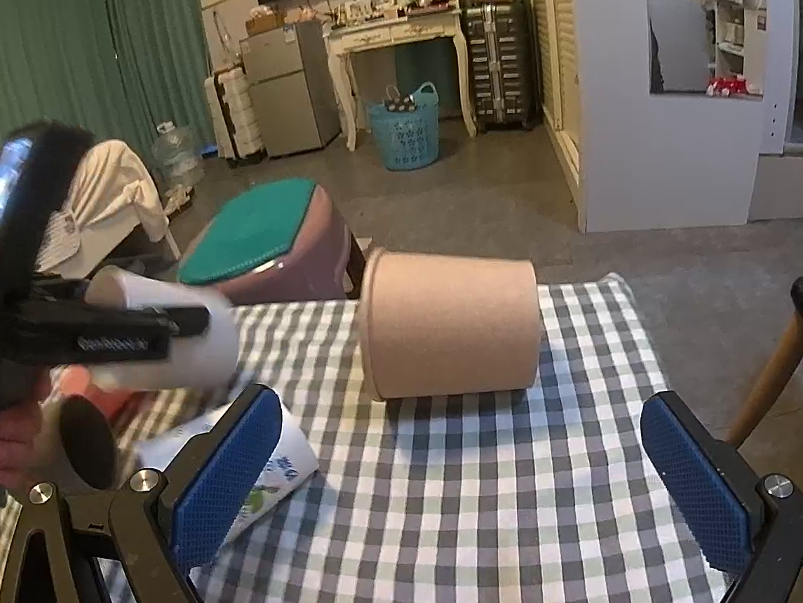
> How wide do my fingers need to spread to hold the brown paper cup seen at <450, 334>, in millimetres? Leave out the unit.
90
> Which of the two, the checked tablecloth seen at <464, 531> or the purple stool seen at <268, 243>, is further from the camera?
purple stool
> Camera distance of the brown paper cup seen at <450, 334>, in millimetres? Leave out the unit.
208
